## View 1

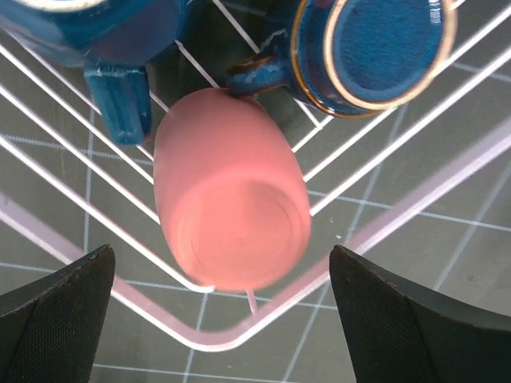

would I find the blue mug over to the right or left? right
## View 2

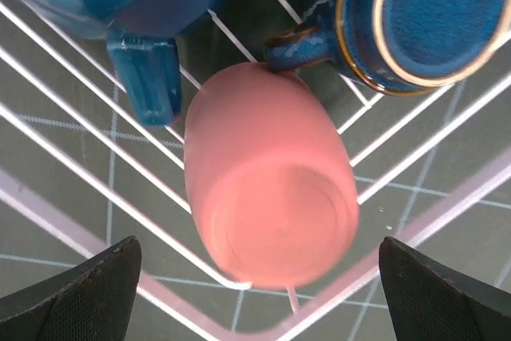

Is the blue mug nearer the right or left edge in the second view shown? right
